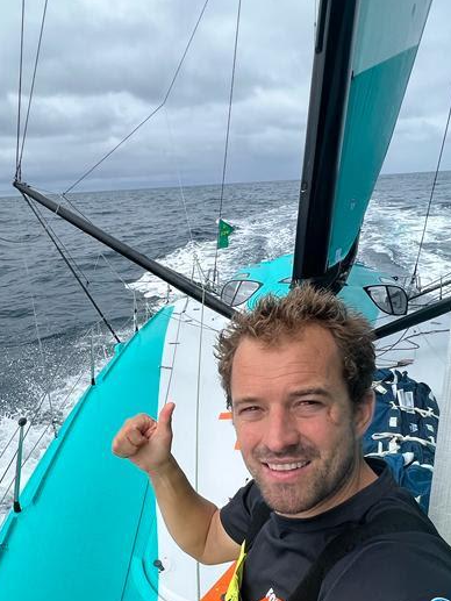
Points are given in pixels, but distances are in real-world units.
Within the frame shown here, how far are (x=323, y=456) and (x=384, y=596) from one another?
12.2 inches

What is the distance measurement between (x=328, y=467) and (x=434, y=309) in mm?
3677

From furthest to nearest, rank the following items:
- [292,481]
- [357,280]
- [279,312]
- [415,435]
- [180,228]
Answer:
[180,228], [357,280], [415,435], [279,312], [292,481]

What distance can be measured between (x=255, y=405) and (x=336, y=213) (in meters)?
3.17

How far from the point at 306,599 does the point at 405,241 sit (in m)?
14.5

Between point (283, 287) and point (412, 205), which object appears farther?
point (412, 205)

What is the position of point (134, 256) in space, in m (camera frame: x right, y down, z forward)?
(-0.88, -0.38, 4.89)

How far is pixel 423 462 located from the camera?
2.42 meters

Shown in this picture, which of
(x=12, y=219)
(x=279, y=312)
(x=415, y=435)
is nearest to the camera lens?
(x=279, y=312)

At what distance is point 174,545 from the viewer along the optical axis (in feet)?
9.01

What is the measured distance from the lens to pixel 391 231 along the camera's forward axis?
15.7 m

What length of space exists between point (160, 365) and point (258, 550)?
4216 millimetres

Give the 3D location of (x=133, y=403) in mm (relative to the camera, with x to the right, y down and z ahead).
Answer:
(-832, 936, 4393)

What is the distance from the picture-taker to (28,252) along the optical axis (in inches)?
874

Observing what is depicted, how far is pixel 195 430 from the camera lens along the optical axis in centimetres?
397

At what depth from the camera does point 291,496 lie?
1.00m

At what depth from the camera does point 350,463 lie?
1.03 meters

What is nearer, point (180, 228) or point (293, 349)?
point (293, 349)

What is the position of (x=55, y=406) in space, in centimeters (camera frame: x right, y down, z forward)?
(-237, 147, 666)

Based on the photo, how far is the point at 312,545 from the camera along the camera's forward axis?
975mm

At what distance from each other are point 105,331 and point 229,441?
21.6 ft

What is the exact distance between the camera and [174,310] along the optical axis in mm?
6969

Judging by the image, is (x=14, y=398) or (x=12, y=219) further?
(x=12, y=219)
